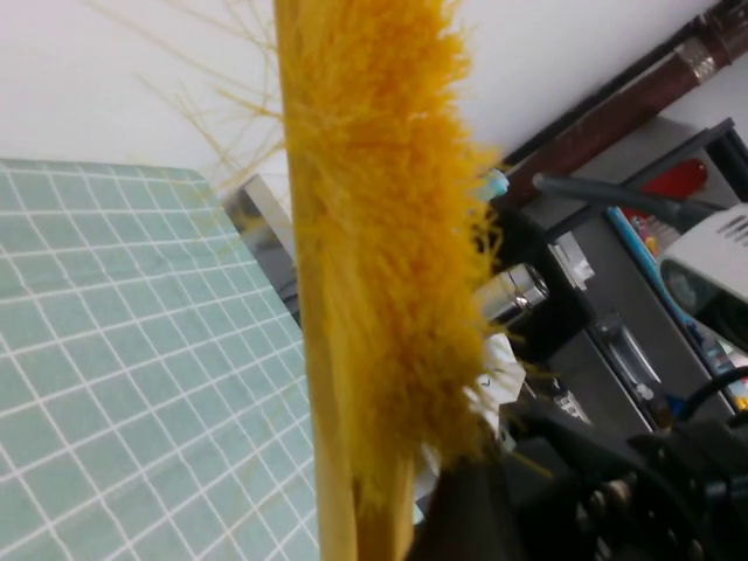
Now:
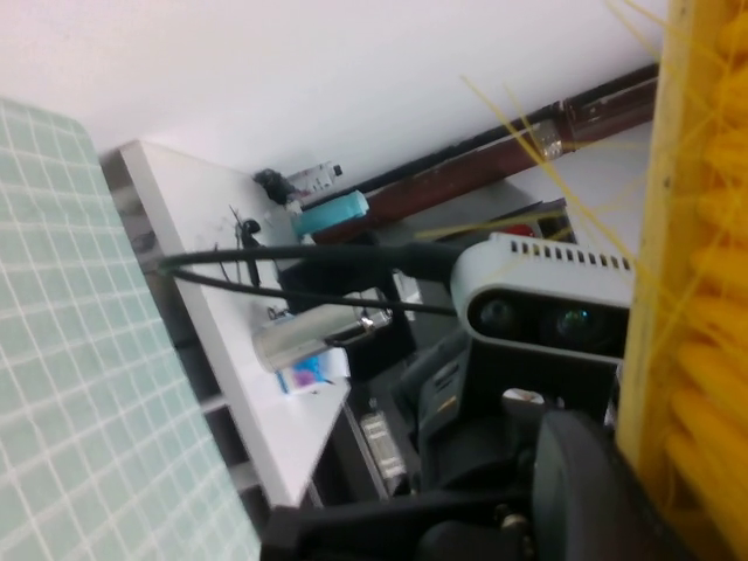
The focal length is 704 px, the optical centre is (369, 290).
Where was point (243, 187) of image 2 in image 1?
hidden
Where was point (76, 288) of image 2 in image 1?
[213, 325]
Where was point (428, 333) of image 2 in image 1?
[607, 299]
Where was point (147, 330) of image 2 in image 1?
[293, 351]
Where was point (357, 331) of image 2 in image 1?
[514, 312]
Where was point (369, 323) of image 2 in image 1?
[524, 301]
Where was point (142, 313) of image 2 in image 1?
[286, 338]
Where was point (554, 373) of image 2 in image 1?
moved
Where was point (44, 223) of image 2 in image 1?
[173, 271]
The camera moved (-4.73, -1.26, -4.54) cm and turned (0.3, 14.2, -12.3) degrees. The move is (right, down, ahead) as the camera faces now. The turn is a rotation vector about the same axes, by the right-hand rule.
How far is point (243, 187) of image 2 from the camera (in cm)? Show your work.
Match in image 1: hidden, so can't triangulate
Depth ≈ 163.4 cm
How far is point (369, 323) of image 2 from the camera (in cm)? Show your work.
Match in image 1: (524, 301)
Lens distortion: small
Corrected for the turn = (524, 301) rotated by (-0.3, -14.2, 12.3) degrees = (342, 318)
Disparity in x = 342 − 369 = -27 px
Pixels from centre = 342 − 369 = -27 px
Depth = (focal length × move right − pixels from centre × move ahead) ÷ disparity = (704 × (-4.73) − (-27) × (-4.54)) ÷ (-27) = (-3329.92 − 122.58) ÷ (-27) = -3452.5 ÷ (-27) = 127.9 cm
